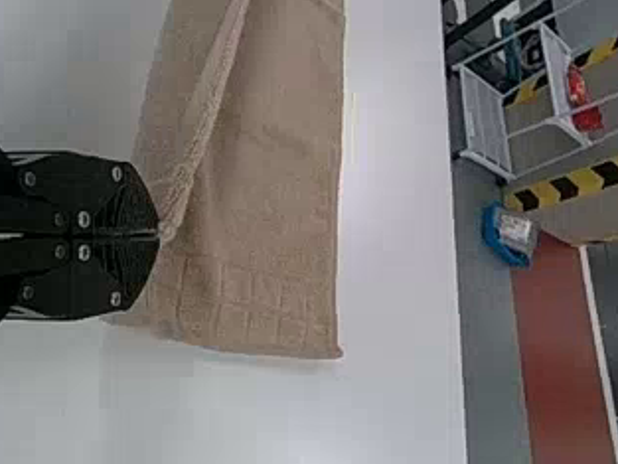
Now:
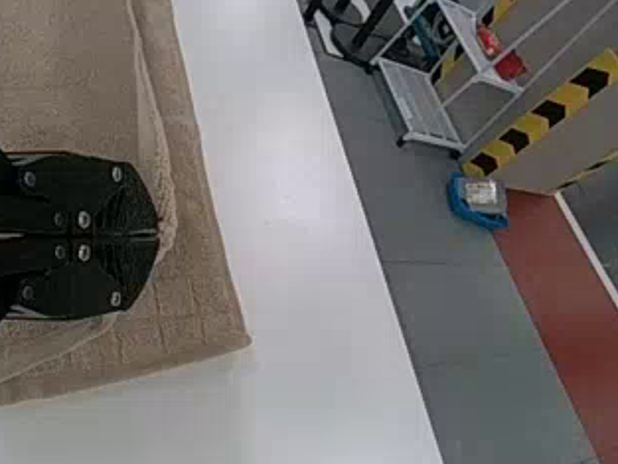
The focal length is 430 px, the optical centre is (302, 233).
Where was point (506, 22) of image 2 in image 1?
[597, 72]
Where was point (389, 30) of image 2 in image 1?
[479, 39]
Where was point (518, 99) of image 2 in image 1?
[582, 151]
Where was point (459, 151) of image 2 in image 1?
[506, 180]
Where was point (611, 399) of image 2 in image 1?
[564, 449]
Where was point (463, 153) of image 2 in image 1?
[509, 183]
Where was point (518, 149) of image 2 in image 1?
[564, 197]
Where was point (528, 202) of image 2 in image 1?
[553, 248]
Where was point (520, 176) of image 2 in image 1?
[556, 223]
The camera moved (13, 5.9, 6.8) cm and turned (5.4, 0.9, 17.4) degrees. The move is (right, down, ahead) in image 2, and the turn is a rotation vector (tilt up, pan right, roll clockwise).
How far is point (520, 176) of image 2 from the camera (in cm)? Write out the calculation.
In image 1: (556, 223)
Lens distortion: small
Corrected for the turn = (556, 223) rotated by (-5.4, -0.9, -17.4) degrees = (537, 189)
Shift in x = 537 − 520 = 17 px
Pixels from centre = 537 − 302 = 235 px
Depth = (focal length × move right − pixels from centre × move ahead) ÷ shift = (430 × 13 − 235 × 6.8) ÷ 17 = (5590 − 1598) ÷ 17 = 3992 ÷ 17 = 234.8 cm
